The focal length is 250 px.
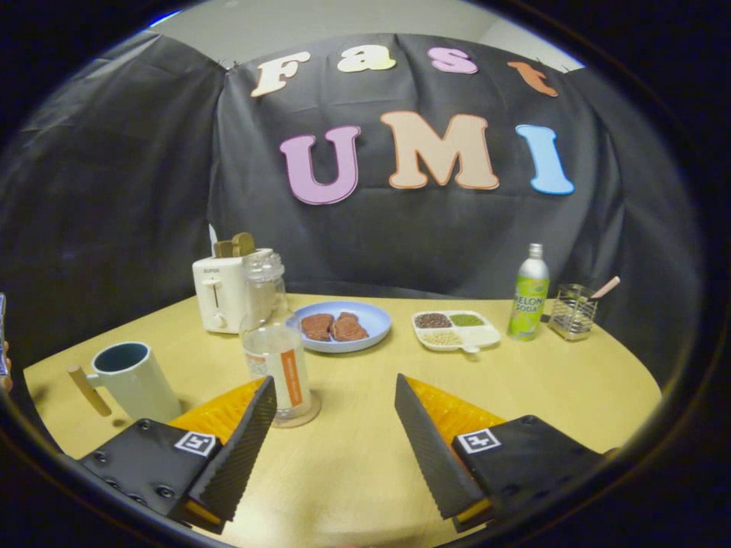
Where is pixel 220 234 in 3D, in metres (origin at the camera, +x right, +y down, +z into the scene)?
(-0.644, -0.214, 0.975)

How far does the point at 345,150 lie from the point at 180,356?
81.7 cm

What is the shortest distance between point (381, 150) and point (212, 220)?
81.0 cm

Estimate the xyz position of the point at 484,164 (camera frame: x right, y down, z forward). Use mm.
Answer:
(376, -390, 640)

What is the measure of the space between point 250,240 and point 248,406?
20.89 inches

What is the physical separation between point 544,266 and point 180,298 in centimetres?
114.9

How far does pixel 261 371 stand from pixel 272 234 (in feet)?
2.615

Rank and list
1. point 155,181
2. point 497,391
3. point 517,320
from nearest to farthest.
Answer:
point 497,391, point 517,320, point 155,181

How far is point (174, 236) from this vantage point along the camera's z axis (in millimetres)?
774

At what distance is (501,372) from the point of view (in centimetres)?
29.6

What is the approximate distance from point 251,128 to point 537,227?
1184 millimetres

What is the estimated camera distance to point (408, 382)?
0.128m

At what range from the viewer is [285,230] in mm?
875

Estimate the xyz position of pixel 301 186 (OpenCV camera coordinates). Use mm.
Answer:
(-223, -364, 823)

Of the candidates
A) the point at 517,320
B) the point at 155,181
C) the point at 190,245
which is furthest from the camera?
the point at 190,245

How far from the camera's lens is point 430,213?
72.0cm

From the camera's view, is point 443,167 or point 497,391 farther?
point 443,167

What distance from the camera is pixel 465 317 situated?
461 millimetres

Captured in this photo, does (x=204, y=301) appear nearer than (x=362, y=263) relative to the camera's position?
Yes

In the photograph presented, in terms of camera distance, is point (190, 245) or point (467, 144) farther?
point (190, 245)

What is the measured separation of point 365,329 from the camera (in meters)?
0.429

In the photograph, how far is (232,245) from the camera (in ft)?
1.605

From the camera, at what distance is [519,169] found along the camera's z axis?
0.609 metres
